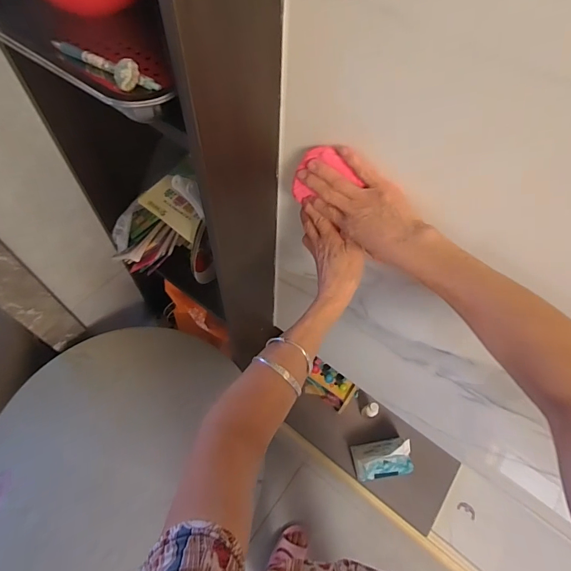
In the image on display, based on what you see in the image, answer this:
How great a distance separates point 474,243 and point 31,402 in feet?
3.149

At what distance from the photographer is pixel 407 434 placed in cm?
102.5

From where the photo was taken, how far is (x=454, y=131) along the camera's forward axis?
53.2cm

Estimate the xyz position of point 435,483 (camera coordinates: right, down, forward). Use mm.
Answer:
(398, 527, 993)

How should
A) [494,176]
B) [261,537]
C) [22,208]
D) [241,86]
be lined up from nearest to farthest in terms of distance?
[241,86], [494,176], [22,208], [261,537]

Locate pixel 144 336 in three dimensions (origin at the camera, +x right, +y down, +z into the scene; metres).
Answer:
(-0.388, 0.140, 1.028)

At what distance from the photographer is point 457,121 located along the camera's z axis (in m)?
0.525

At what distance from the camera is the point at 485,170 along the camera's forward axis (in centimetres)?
52.0

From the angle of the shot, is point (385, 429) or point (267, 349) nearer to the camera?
point (267, 349)

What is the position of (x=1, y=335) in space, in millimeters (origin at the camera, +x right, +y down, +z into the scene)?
(-1062, 188, 1396)

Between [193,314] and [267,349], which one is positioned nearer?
[267,349]

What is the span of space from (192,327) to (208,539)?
78.0 cm

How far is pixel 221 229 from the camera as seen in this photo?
496mm

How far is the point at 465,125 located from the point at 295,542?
1191 millimetres

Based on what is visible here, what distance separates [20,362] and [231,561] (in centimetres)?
153.6

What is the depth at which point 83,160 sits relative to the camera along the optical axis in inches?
28.36

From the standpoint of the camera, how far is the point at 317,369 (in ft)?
3.337

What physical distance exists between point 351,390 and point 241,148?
73.0cm

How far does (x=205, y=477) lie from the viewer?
32.5cm

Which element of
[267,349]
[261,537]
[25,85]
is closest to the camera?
[267,349]

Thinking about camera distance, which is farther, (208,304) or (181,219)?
(208,304)

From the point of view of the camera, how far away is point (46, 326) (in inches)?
34.01

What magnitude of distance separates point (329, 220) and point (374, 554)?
1.084 meters
